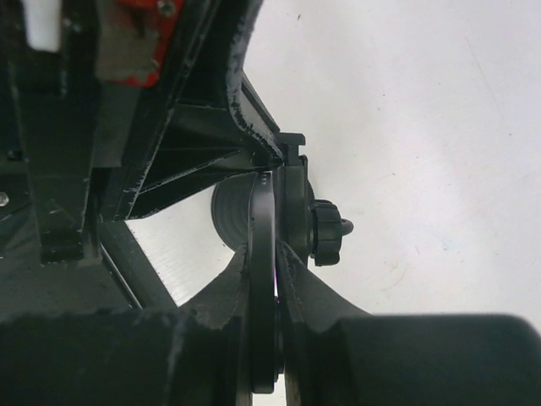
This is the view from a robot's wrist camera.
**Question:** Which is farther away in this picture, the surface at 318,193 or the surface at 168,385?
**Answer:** the surface at 318,193

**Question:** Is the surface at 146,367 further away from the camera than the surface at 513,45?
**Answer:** no

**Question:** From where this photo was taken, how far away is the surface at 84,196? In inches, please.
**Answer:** ~3 in

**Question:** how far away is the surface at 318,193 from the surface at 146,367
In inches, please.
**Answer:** ~14 in

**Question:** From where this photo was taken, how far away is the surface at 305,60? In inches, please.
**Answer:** ~14 in

